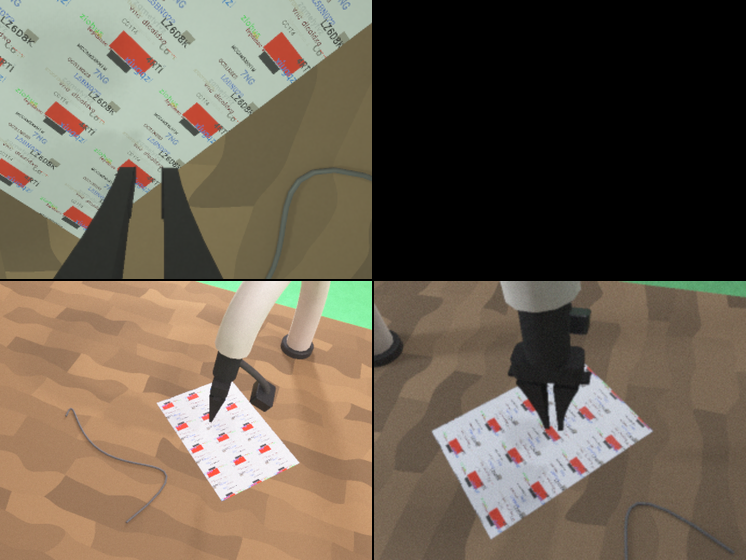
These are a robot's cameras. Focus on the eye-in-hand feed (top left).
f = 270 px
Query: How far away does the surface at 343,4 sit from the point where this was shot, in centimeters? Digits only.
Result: 16.6
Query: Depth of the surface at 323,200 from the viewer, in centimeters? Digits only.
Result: 25.8
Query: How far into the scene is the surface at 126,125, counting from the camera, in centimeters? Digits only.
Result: 19.6
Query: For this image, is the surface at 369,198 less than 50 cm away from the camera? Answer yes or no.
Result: Yes.
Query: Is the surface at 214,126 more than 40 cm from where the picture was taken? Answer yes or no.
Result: No.
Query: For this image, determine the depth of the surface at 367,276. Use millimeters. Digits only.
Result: 324
